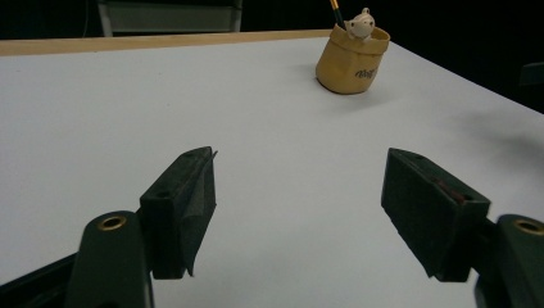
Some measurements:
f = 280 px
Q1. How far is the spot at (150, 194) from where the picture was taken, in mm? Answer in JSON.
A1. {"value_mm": 70}

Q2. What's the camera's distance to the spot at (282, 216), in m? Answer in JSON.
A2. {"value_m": 0.213}

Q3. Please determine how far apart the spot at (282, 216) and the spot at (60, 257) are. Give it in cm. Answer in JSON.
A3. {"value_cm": 14.2}

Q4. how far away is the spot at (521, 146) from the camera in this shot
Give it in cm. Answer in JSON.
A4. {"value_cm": 37.0}

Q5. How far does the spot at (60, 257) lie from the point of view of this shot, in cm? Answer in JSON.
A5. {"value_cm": 16.0}

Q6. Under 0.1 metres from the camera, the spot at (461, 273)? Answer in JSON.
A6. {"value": true}

